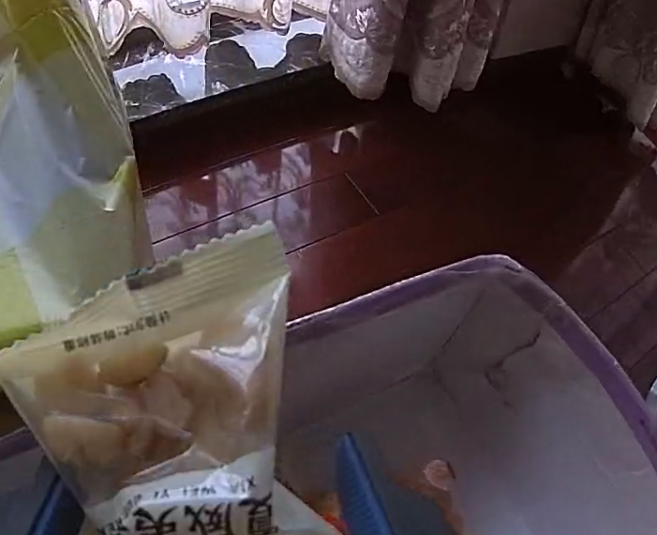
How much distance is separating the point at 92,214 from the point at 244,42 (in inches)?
43.01

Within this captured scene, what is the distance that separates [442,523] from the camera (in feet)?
0.297

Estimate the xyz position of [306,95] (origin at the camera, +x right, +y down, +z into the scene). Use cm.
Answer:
(-3.8, -37.3, 121.9)

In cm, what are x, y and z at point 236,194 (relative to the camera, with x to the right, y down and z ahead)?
(-17.2, -13.9, 108.3)

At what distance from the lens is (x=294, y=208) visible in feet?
3.562

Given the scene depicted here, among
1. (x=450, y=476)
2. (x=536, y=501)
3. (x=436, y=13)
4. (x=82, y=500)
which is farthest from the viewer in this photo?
(x=436, y=13)

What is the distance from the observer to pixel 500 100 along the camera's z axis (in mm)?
1409

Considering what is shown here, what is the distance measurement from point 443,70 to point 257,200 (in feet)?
1.452

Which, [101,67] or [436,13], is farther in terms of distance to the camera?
[436,13]

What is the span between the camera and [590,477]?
0.253 meters

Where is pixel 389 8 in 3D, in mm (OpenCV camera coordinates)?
(122, -448, 939)

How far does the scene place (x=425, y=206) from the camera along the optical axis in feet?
3.754

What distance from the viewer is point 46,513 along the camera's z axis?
7.9 centimetres

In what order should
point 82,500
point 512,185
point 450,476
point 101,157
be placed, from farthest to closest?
point 512,185
point 450,476
point 101,157
point 82,500

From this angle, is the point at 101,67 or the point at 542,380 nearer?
the point at 101,67

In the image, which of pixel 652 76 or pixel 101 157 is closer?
pixel 101 157

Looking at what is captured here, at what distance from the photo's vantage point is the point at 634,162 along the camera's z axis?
56.00 inches

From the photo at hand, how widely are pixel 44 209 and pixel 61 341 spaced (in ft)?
0.401

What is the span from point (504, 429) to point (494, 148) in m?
1.097

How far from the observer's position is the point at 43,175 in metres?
0.197

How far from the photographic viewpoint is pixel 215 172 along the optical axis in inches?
43.74

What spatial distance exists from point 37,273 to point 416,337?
0.181m

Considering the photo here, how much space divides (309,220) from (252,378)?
0.981m
